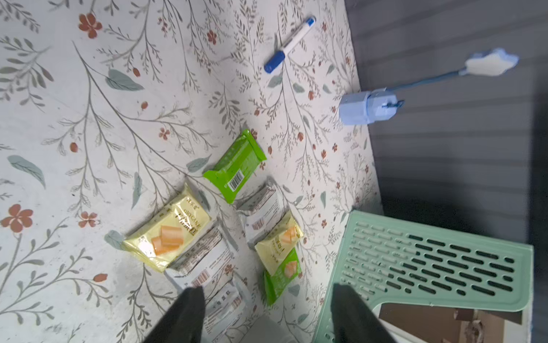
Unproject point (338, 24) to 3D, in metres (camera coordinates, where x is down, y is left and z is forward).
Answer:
(-0.277, -0.129, 0.486)

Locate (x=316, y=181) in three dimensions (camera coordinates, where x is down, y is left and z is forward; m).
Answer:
(0.016, -0.079, 0.464)

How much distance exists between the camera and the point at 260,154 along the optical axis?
34.7 centimetres

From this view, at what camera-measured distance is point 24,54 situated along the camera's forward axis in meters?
0.182

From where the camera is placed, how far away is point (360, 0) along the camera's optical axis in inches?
20.12

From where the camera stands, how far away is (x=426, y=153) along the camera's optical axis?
0.573 metres

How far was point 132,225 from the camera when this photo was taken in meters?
0.248

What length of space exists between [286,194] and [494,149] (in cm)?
41.7

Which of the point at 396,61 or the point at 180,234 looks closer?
the point at 180,234

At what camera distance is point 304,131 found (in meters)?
0.430

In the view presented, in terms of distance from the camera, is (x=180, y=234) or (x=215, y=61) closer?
(x=180, y=234)

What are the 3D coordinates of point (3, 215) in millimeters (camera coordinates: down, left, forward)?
(31, 210, 183)

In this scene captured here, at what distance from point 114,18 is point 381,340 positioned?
0.298 meters

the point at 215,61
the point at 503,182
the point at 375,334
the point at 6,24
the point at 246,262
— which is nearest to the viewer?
the point at 375,334

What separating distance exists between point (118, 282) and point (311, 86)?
385mm

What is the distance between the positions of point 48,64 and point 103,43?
0.048m

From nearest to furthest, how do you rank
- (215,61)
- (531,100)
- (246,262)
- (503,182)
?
(215,61) → (246,262) → (531,100) → (503,182)

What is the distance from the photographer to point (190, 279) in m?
0.281

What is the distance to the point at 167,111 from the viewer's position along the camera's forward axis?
0.264 m

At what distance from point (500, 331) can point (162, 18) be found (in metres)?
0.554

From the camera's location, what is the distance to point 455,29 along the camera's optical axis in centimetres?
44.1

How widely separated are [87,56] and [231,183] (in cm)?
18.7

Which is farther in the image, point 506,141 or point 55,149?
point 506,141
